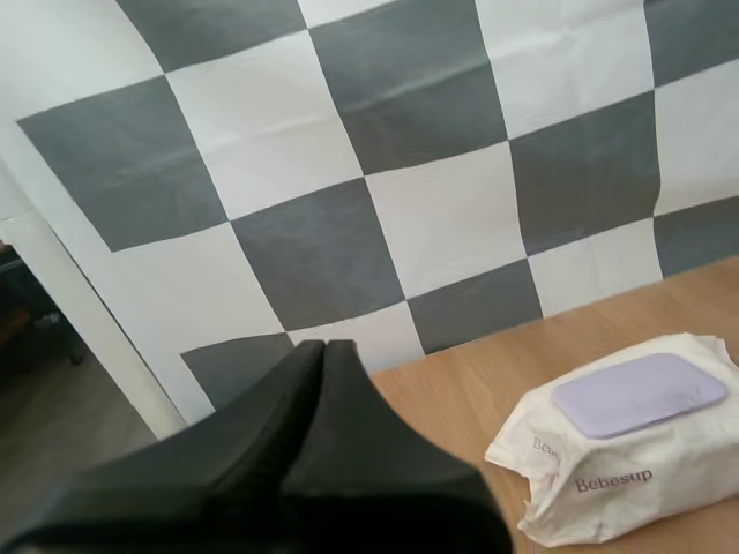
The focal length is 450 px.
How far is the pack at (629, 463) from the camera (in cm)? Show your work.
Actual size: about 12.3 cm
Edge pixels: (593, 362), (650, 522)
Size in pixels = sqrt((650 - 593)^2 + (522 - 362)^2) = 170 px
Depth = focal length * actual size / size in pixels = 450 * 12.3 / 170 = 32.6 cm
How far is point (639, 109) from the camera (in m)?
0.463
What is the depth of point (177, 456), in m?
0.064
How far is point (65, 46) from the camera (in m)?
0.405
